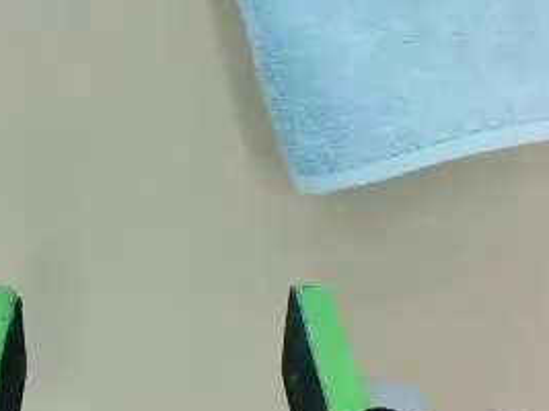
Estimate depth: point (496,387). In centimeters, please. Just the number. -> 33.3
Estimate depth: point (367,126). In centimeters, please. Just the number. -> 28.1
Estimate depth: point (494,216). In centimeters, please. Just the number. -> 30.4
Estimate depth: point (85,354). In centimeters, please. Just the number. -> 32.4
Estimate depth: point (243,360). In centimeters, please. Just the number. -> 32.4
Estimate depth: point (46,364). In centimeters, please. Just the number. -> 32.5
